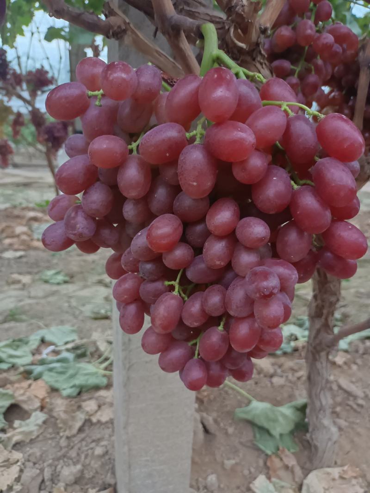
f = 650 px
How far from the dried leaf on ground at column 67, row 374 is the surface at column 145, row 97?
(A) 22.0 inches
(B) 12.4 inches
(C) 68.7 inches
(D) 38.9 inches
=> (A)
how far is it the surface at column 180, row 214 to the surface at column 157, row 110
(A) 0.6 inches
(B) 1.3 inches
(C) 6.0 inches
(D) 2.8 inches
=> (D)
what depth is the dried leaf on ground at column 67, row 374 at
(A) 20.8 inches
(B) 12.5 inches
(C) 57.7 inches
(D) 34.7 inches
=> (D)
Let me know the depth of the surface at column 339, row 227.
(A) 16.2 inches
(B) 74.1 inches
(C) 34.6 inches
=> (A)
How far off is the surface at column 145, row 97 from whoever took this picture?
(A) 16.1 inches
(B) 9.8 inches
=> (A)
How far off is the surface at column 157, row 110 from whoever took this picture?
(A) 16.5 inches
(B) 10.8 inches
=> (A)
